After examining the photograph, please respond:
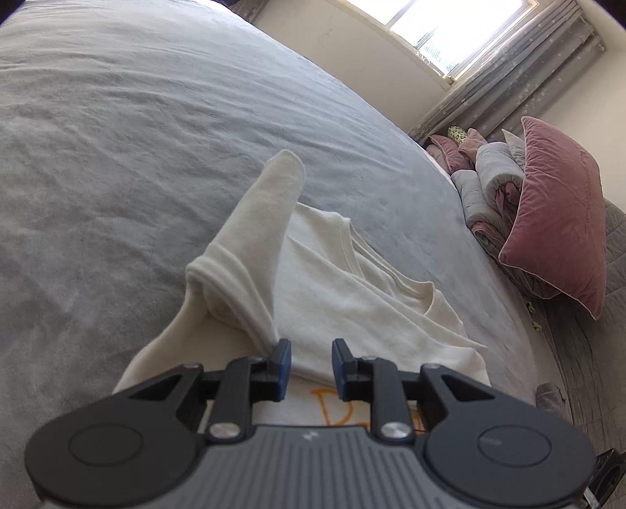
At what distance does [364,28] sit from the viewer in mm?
1582

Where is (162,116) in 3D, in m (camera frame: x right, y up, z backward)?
(-0.151, 0.163, -0.238)

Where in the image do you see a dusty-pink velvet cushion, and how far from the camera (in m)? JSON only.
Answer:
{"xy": [560, 219], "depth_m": 0.573}

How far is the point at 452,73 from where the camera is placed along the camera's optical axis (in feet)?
5.613

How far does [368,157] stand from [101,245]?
517 mm

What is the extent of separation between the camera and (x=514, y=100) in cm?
153.5

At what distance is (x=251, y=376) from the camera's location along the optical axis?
0.303 feet

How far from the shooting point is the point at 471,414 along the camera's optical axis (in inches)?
2.38

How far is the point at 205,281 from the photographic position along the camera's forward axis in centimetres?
13.4

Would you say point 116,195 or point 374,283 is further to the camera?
point 374,283

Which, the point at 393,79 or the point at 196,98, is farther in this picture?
the point at 393,79

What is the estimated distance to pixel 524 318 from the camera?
0.671 meters

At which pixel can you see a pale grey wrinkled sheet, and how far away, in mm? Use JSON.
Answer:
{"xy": [137, 157], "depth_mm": 192}

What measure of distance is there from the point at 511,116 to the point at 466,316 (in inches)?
87.83

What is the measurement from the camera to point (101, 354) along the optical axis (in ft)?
0.364

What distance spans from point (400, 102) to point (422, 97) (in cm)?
18.7

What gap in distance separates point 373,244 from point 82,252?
28.6 centimetres

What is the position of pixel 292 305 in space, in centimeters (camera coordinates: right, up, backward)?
(-1.2, -1.9, -18.8)

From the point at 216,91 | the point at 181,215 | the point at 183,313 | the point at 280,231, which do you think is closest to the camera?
the point at 183,313
